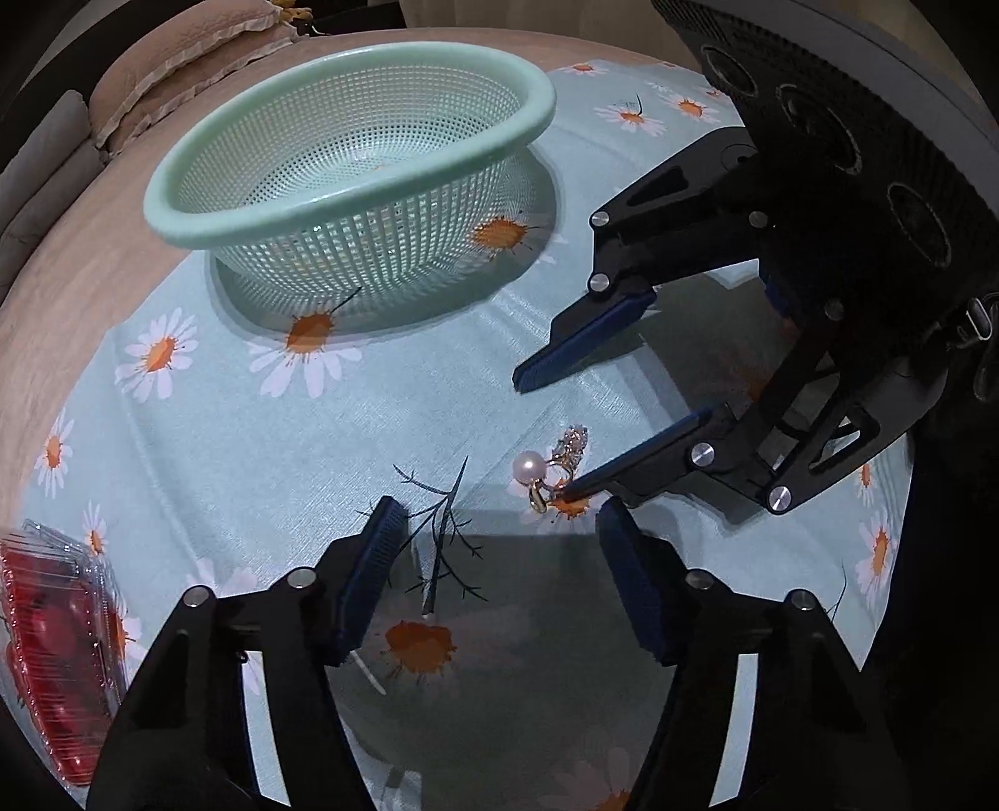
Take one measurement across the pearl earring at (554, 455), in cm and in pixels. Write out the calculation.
Physical span ≈ 3.1 cm
Opposite edges: (527, 488), (580, 425)
Apparent span = √((580 − 527)² + (488 − 425)²) = 82 px
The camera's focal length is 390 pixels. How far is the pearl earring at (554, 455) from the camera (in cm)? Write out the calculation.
Distance = focal length × physical span ÷ apparent span = 390 × 3.1 ÷ 82 = 14.7 cm
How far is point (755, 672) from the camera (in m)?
0.097
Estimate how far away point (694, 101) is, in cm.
27.8
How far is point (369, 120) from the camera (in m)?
0.210
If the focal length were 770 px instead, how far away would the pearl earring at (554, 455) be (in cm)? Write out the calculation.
Distance = focal length × physical span ÷ apparent span = 770 × 3.1 ÷ 82 = 29.1 cm
